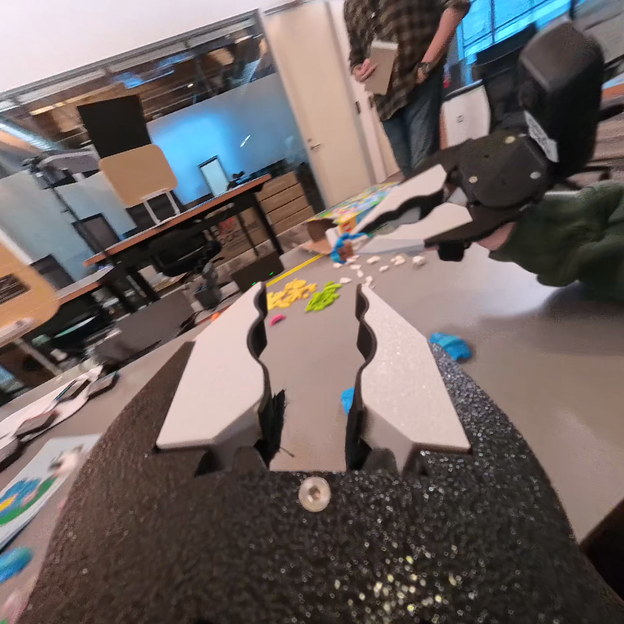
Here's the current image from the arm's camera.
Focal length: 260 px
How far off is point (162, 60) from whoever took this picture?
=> 3.006 meters
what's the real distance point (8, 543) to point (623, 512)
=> 0.549 meters
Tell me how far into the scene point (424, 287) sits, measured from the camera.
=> 0.388 meters
